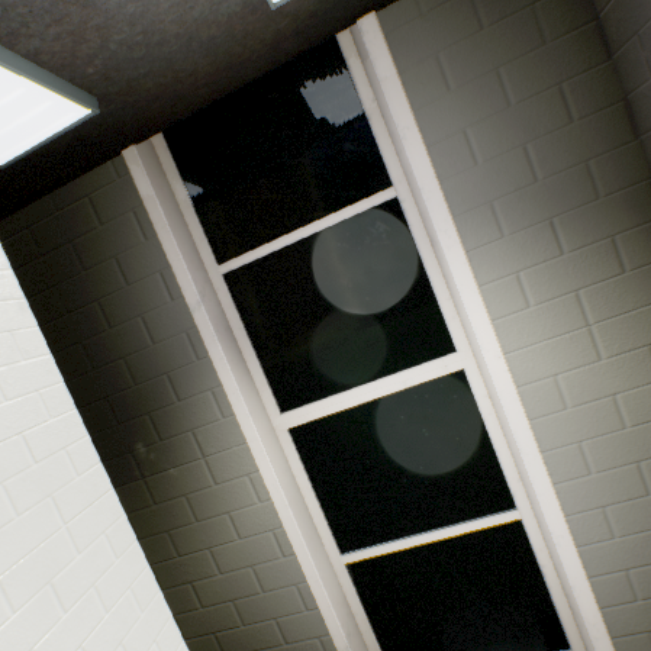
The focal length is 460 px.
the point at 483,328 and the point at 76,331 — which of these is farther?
the point at 76,331

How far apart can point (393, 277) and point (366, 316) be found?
0.24 meters

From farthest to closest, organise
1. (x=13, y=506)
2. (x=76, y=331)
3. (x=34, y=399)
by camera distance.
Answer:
(x=76, y=331)
(x=34, y=399)
(x=13, y=506)

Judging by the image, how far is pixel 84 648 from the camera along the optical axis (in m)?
2.05

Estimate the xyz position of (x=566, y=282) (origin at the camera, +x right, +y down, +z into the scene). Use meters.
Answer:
(1.05, -0.19, 2.08)

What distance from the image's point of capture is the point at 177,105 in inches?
82.6

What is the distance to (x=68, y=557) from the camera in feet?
7.06

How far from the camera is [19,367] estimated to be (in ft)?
7.56

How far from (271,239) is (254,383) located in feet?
2.56

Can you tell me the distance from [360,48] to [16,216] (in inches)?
77.2

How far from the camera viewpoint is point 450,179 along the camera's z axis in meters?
2.10

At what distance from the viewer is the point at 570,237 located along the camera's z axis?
2.06 meters

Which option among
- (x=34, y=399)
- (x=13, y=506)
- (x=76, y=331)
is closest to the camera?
(x=13, y=506)

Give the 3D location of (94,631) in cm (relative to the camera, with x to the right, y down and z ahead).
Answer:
(-111, 147, 213)

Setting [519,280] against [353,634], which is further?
[353,634]

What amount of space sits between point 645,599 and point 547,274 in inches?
63.6

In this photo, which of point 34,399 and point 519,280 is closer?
point 519,280

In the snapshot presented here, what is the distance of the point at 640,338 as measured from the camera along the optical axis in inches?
81.3

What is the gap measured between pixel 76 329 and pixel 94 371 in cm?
25

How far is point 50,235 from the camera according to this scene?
8.01 ft

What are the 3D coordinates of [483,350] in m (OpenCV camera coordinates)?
(0.72, 0.12, 2.15)

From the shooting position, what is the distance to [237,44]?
1848mm

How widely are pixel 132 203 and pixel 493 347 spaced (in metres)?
1.90
